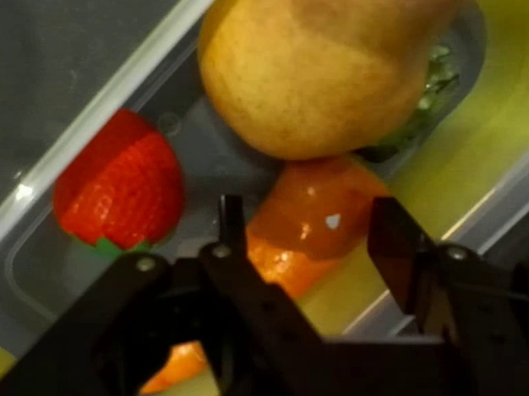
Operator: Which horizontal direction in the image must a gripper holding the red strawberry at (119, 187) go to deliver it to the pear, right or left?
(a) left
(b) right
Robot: b
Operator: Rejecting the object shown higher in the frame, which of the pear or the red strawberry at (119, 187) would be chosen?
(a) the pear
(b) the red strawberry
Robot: b
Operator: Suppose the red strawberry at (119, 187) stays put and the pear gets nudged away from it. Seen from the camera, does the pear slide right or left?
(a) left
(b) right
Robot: b
